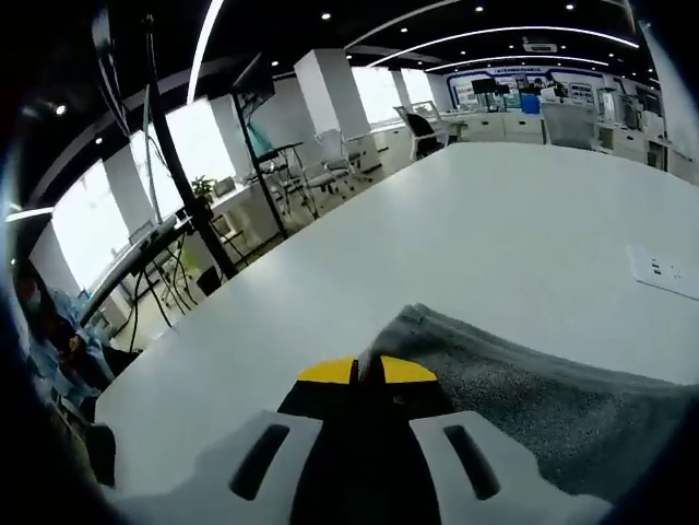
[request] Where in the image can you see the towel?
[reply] (524, 399)
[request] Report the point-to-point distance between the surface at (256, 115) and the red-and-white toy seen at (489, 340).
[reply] Not in view
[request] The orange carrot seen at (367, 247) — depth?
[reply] Not in this picture
